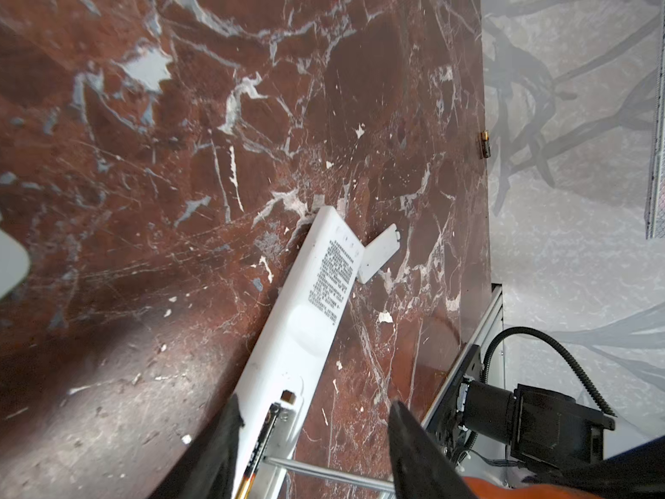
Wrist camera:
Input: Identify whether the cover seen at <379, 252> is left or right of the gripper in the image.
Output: Right.
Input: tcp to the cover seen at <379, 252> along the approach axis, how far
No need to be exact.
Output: Roughly 16 cm.
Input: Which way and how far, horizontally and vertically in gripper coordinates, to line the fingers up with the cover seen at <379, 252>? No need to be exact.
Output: Right: 6 cm; down: 2 cm.
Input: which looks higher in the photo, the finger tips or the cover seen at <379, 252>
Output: The cover seen at <379, 252>.
